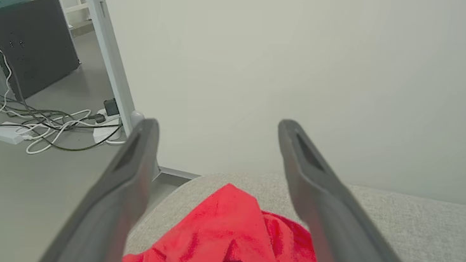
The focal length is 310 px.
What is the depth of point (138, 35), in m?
0.655
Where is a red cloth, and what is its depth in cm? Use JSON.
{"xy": [232, 242], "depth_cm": 19.0}
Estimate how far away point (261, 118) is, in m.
0.612
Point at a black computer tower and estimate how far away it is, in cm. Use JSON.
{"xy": [26, 26], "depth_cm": 153.3}
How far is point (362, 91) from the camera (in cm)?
49.6
